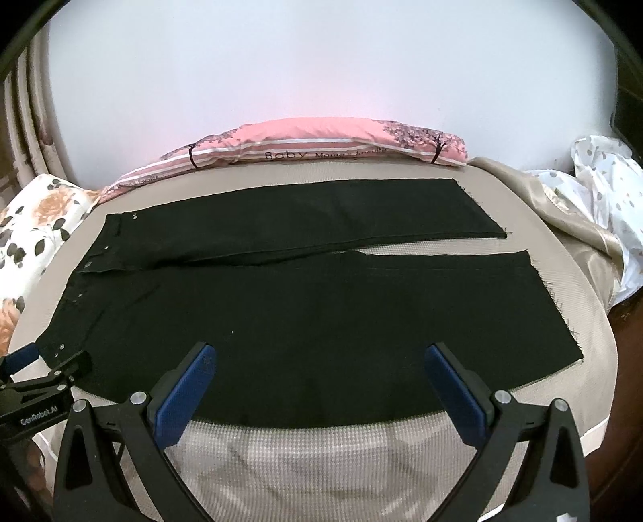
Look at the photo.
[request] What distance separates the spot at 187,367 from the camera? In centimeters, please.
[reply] approx. 9 centimeters
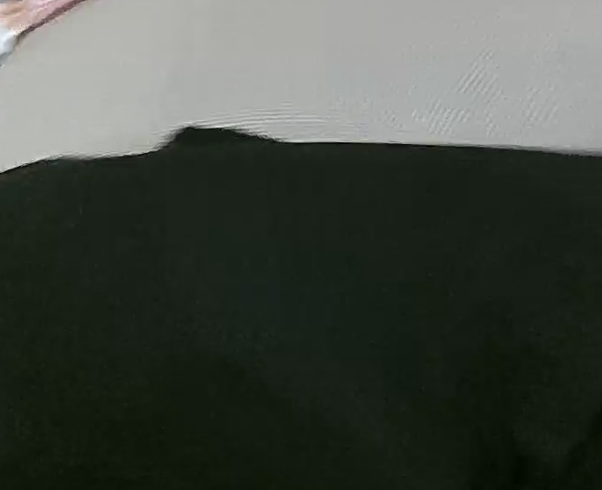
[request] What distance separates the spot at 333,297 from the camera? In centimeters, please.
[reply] approx. 17 centimeters
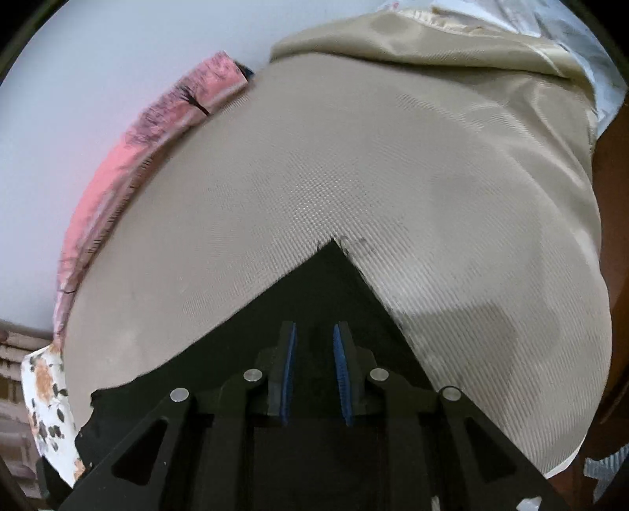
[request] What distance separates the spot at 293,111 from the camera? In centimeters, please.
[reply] approx. 21 centimeters
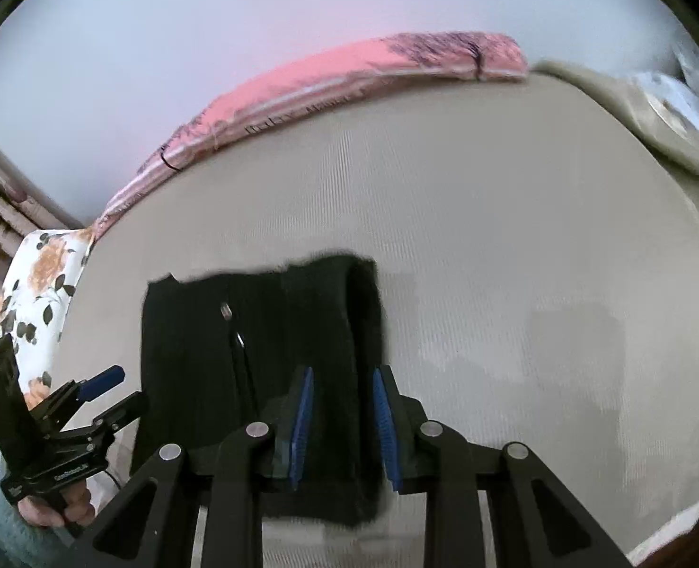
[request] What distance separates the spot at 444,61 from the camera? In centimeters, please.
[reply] approx. 33 centimeters
